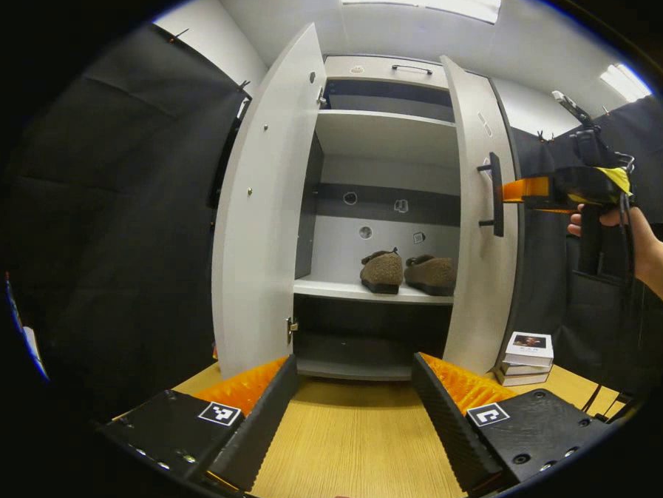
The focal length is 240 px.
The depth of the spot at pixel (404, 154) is 0.636 meters.
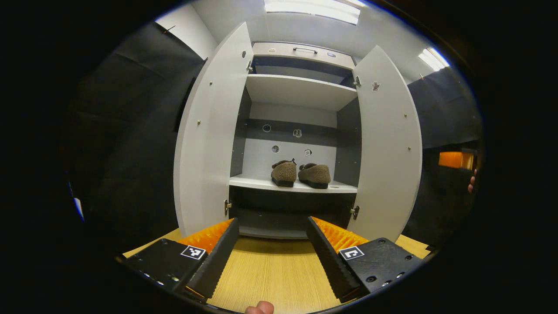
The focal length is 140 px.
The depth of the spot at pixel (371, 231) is 0.315 meters.
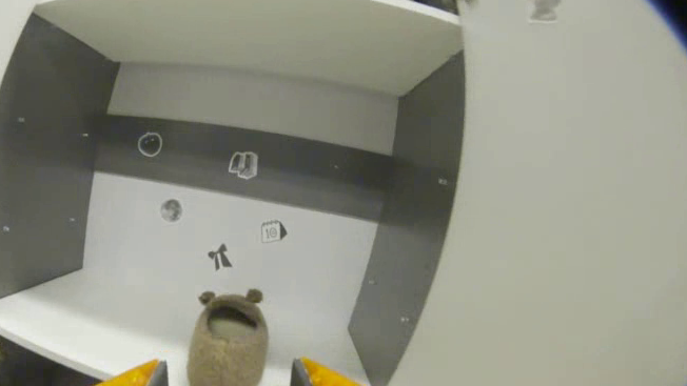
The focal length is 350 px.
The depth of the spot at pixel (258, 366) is 0.241 meters.
